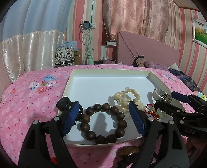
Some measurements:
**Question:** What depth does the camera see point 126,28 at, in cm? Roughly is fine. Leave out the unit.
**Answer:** 102

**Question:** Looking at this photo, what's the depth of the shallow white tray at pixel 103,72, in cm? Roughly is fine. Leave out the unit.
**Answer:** 29

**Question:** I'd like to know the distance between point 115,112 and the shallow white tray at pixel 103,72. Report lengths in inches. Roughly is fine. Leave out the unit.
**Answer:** 7

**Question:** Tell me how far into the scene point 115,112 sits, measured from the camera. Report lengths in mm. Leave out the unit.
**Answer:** 159

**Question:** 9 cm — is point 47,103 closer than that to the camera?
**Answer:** No

